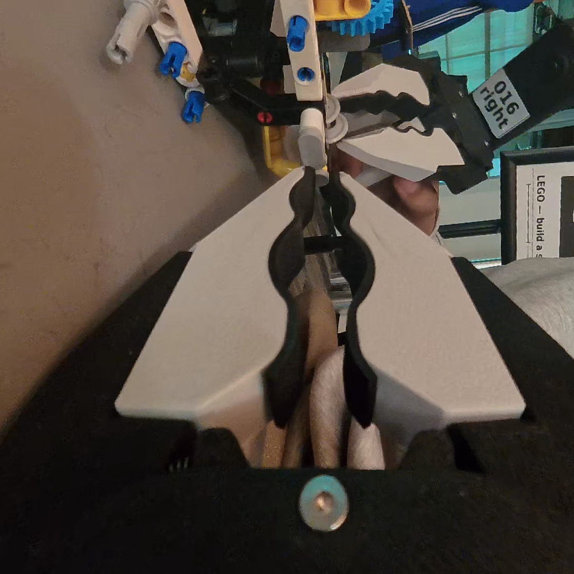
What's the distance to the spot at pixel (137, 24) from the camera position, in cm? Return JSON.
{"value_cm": 8.3}
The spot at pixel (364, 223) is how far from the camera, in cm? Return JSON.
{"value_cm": 10.4}
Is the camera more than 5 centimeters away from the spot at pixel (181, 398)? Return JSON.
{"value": true}
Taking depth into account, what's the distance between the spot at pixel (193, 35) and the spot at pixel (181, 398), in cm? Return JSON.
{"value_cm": 9.2}
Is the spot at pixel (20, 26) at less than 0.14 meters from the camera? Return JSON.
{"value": true}
